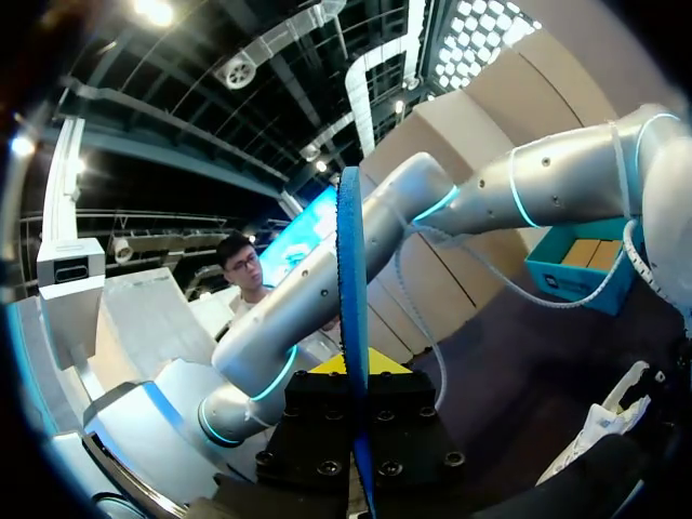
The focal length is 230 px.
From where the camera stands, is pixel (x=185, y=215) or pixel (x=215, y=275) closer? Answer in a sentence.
That would be pixel (x=185, y=215).

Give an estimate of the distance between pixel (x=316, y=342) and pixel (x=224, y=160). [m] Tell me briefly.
About 5.50 m.

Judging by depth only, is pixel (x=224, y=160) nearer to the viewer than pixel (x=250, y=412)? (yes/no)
no

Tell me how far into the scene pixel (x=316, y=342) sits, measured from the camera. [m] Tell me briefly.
Roughly 0.75 m.

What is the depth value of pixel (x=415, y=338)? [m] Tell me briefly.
Maybe 2.11 m.

